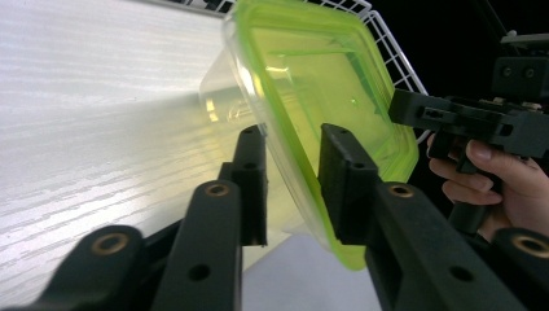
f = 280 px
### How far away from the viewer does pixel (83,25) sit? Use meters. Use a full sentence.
Pixel (83,25) lies at roughly 0.34 m from the camera.

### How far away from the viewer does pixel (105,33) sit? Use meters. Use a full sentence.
Pixel (105,33) lies at roughly 0.35 m from the camera.

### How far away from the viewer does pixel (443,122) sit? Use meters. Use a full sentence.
Pixel (443,122) lies at roughly 0.21 m from the camera.

